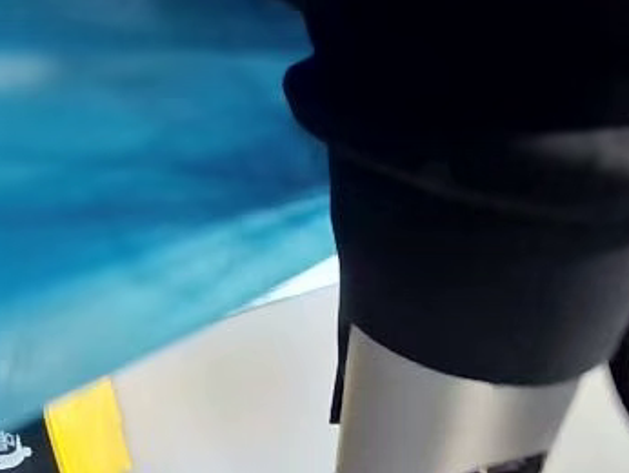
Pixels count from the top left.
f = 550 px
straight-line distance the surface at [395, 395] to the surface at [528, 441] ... 51 millimetres
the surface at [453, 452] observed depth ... 209 millimetres
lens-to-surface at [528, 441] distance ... 209 millimetres
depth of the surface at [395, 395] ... 204 millimetres
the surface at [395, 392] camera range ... 204 millimetres
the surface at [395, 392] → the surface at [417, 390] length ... 9 millimetres
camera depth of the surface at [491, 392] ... 192 millimetres
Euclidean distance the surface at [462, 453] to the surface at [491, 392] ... 32 millimetres
